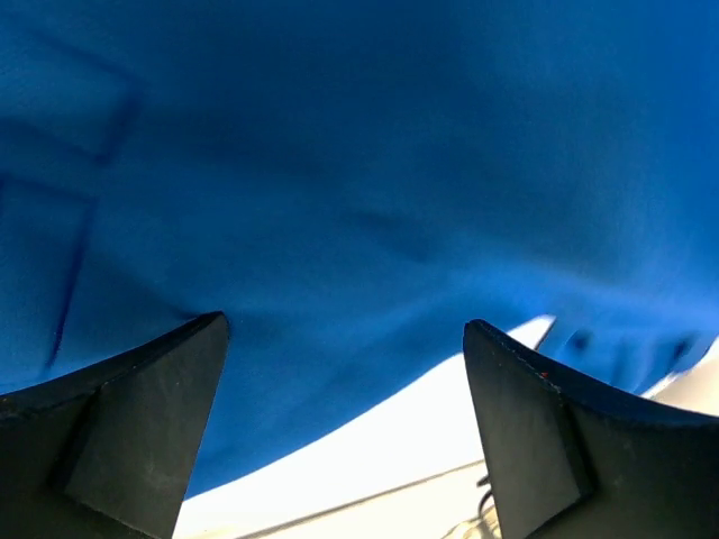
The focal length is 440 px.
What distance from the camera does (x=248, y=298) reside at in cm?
14.4

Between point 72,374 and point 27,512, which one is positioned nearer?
point 27,512

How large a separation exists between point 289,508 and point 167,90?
33.1cm

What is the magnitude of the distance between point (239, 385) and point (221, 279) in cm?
5.8

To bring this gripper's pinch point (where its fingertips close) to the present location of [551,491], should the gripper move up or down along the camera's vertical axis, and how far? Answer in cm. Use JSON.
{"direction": "down", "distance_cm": 2.3}

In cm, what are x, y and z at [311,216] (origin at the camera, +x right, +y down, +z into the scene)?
(-1.4, -1.8, 13.4)

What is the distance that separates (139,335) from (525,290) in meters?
0.171

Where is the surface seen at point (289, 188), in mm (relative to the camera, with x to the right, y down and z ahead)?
(-20, -25, 125)

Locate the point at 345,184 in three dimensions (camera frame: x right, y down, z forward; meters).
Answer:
(-0.004, -0.027, 0.132)

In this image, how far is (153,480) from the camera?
100mm

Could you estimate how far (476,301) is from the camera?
0.206m

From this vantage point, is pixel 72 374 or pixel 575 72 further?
pixel 575 72

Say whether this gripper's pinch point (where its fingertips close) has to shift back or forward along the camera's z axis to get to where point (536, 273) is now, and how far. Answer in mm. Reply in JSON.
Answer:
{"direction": "forward", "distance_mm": 59}

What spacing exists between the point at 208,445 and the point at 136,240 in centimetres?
11.9

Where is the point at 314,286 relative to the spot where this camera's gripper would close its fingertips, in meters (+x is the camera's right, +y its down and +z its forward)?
(-0.009, -0.012, 0.002)

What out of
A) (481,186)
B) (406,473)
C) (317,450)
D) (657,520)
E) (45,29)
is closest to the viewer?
(657,520)

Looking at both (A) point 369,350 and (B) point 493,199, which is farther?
(A) point 369,350

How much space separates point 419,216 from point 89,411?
111mm

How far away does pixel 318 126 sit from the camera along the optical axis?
0.117 m

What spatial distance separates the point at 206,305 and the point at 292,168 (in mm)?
53

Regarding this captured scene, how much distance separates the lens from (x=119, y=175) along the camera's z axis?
10.3cm

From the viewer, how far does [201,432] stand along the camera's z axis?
0.426ft

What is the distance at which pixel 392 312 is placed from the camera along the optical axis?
18.2 centimetres

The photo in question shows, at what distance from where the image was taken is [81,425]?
7.4 cm

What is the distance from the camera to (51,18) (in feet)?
0.256

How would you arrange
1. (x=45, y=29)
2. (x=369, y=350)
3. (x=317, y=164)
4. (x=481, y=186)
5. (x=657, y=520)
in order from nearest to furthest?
(x=657, y=520) < (x=45, y=29) < (x=317, y=164) < (x=481, y=186) < (x=369, y=350)

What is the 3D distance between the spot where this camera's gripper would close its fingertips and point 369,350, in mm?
53
